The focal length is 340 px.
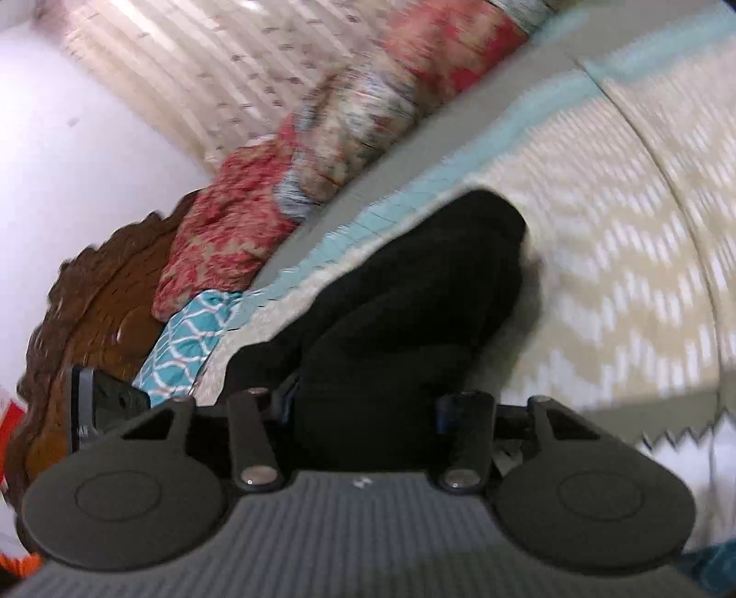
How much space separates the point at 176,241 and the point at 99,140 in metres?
0.79

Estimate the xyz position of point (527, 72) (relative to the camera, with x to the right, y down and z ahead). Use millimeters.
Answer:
(224, -297, 344)

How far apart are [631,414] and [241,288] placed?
93.7 cm

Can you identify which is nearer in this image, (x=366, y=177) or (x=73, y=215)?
(x=366, y=177)

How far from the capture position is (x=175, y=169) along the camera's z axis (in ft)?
4.69

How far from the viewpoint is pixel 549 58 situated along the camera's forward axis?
1.039ft

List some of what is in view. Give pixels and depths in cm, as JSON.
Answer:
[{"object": "carved wooden headboard", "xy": [92, 299], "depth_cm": 93.1}]

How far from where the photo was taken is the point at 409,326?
128 mm

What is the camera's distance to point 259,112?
1288 millimetres

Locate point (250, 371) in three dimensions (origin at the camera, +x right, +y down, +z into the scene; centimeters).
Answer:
(-4.6, 3.2, 13.9)

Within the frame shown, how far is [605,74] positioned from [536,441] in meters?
0.33

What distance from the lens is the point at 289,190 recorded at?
2.494ft

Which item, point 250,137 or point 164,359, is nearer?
point 164,359

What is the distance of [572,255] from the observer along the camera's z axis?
152 mm

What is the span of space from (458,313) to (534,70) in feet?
1.33

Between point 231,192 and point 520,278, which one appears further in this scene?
point 231,192

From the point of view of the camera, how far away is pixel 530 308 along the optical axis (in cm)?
16.0

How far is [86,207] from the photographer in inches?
44.23
